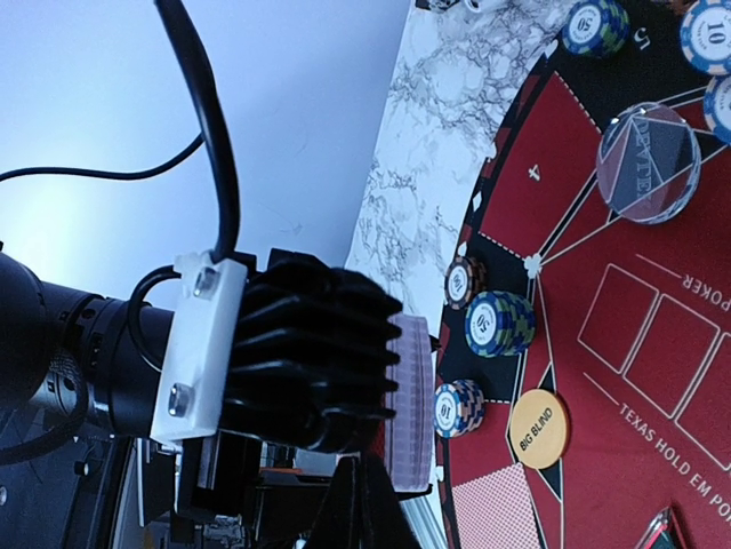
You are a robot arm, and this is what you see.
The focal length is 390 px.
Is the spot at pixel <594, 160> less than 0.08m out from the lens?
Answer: no
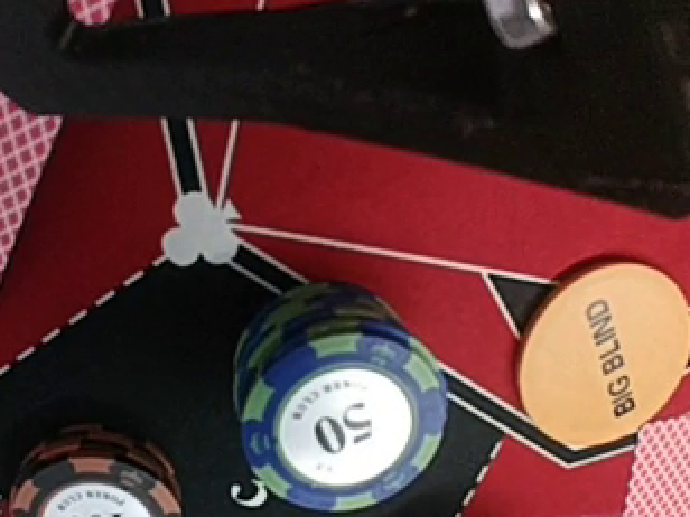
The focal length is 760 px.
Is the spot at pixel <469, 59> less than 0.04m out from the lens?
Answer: no
